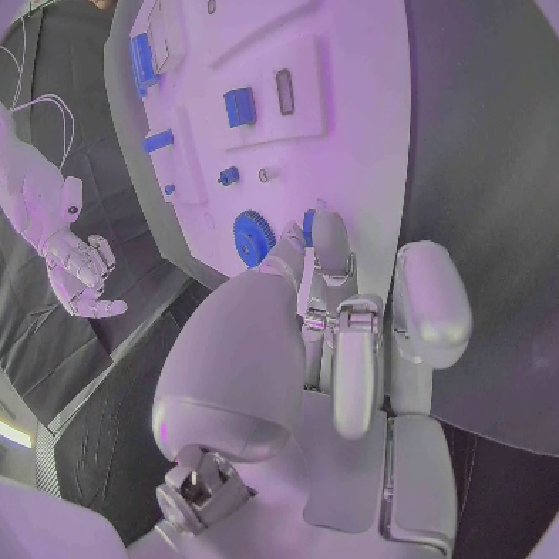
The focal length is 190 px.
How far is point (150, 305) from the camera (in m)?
1.16
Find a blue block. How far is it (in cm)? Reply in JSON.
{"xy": [239, 104], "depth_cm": 11.5}
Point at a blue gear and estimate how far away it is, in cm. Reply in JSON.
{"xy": [253, 236], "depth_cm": 18.9}
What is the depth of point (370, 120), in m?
0.09
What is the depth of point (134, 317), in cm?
105.8
